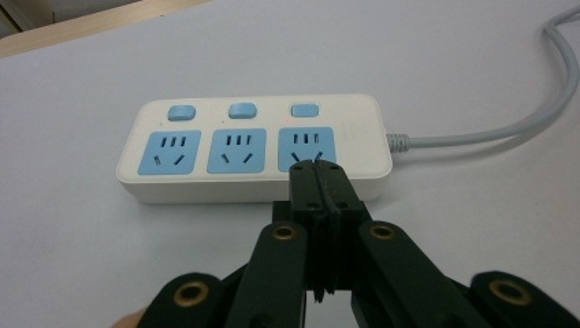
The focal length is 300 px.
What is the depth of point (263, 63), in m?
0.281
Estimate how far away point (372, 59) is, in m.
0.279
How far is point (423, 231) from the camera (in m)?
0.181
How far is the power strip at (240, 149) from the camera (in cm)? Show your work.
True size ≈ 16.4 cm
Edges: (123, 151), (387, 147)
Apparent size = √((387 - 123)² + (151 - 147)²) = 264 px
Distance from the camera = focal length × true size / apparent size = 300 × 16.4 / 264 = 18.6 cm
